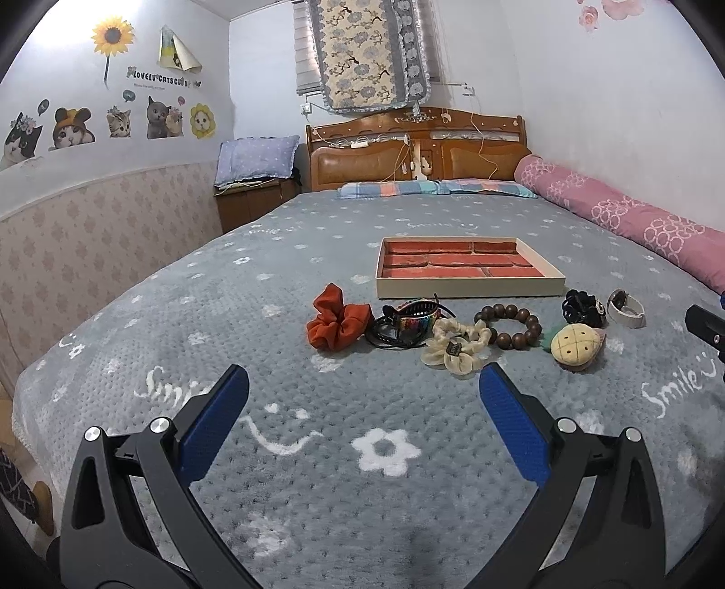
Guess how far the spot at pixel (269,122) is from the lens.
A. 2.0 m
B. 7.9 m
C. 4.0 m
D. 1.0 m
A. 2.0 m
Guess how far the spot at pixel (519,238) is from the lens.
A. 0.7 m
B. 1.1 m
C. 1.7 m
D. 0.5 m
A. 0.7 m
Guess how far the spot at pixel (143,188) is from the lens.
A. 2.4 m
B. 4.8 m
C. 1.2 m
C. 1.2 m
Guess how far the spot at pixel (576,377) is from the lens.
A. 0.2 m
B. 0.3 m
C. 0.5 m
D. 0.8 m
A. 0.2 m
